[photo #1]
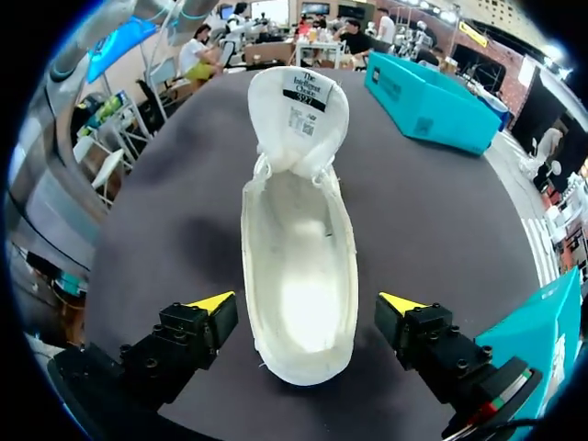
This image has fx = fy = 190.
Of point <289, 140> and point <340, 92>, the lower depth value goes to point <340, 92>.
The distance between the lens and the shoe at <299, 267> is 0.196 meters.
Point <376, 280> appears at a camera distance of 0.206 meters.
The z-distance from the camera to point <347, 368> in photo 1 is 0.157 meters.
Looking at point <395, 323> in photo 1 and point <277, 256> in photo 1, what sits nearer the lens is point <395, 323> in photo 1.
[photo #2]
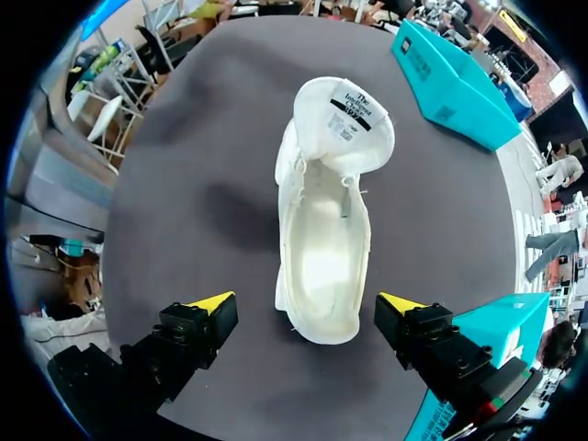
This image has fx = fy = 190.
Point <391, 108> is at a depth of 0.316 meters.
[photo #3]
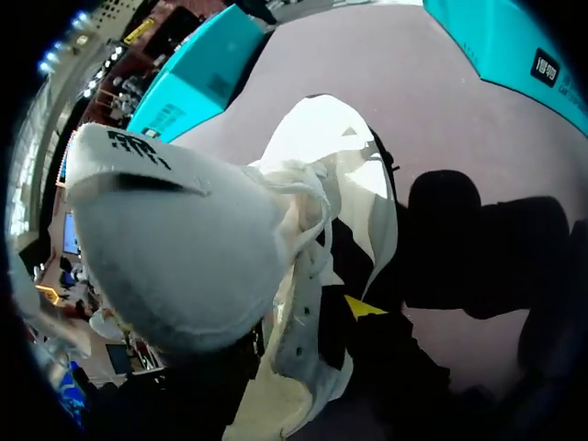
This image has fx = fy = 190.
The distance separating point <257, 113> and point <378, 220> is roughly 0.239 meters.
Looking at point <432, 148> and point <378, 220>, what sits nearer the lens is point <378, 220>.
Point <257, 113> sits 0.244 meters from the camera.
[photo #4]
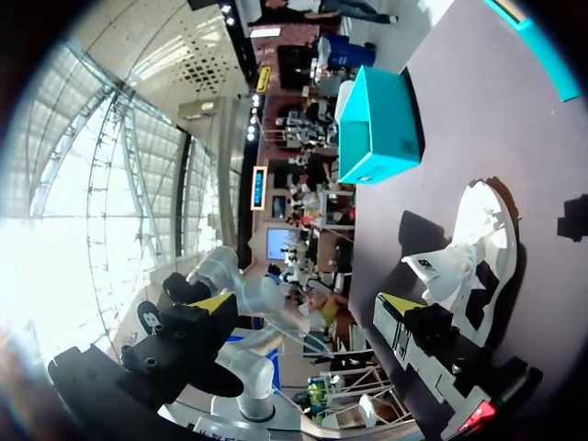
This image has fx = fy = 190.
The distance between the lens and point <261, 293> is 0.510 meters.
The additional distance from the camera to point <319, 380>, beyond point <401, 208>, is 1.127 meters.
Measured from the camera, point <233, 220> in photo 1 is 0.240 meters away.
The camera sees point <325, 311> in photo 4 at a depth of 2.810 meters.
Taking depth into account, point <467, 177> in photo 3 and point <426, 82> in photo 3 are 0.125 meters apart.
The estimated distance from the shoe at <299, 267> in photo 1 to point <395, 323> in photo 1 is 0.127 meters.
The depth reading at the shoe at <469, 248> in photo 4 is 0.184 meters.
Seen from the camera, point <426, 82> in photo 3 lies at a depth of 0.144 meters.
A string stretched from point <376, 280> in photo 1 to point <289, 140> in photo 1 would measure 0.173 meters.
